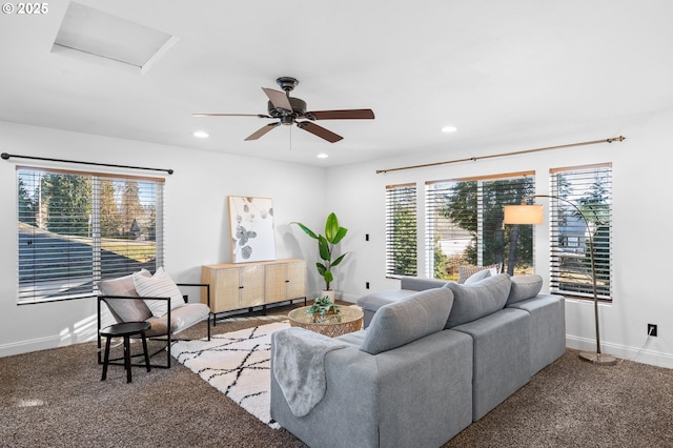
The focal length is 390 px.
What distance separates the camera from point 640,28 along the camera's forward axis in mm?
2104

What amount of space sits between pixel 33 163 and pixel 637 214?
20.0 feet

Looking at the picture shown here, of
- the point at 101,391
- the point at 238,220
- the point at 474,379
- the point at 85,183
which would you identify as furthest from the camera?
the point at 238,220

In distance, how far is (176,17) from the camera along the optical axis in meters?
1.97

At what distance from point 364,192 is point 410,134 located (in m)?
1.93

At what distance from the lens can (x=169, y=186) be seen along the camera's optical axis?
504 cm

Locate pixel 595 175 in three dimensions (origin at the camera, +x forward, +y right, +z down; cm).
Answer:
(404, 271, -51)

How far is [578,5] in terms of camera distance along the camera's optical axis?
1.88 meters

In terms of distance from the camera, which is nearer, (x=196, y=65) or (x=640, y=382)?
(x=196, y=65)

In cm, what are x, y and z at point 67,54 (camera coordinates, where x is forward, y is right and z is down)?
(240, -168, -106)

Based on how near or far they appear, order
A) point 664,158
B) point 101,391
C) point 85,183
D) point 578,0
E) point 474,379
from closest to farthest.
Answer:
point 578,0
point 474,379
point 101,391
point 664,158
point 85,183

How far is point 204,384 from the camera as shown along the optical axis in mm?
3143

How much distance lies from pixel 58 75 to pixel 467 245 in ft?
15.1

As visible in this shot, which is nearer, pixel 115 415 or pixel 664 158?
pixel 115 415

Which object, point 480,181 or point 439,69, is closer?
point 439,69

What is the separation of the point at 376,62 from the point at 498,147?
2.79m

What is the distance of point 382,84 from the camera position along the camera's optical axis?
9.57 feet

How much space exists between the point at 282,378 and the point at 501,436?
1379mm

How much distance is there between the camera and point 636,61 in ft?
8.25

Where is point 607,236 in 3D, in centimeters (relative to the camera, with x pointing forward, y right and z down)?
(396, 278, 12)

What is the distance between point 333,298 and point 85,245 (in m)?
3.45

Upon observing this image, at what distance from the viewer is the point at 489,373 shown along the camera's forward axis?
2.58m

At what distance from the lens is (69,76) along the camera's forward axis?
273 centimetres
